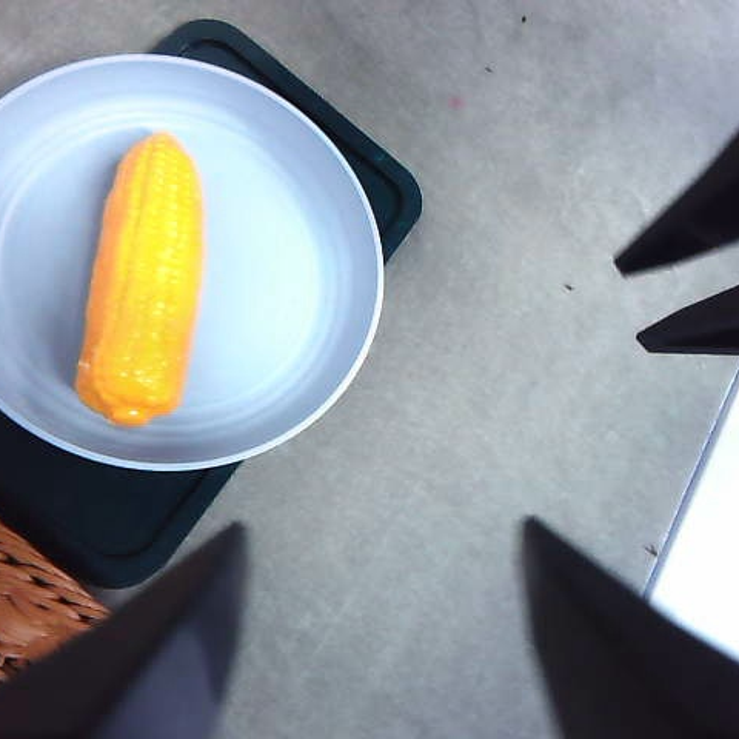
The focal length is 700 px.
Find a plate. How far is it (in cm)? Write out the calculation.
Location: (293, 273)
Opposite edges: (153, 56), (153, 468)
Span in pixels = 468 - 56 = 412 px
Actual span ≈ 20.4 cm
Depth = focal length · actual span / span in pixels = 700 · 20.4 / 412 = 34.7 cm
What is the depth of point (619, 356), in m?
0.437
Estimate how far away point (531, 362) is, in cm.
41.6
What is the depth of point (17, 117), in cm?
32.7
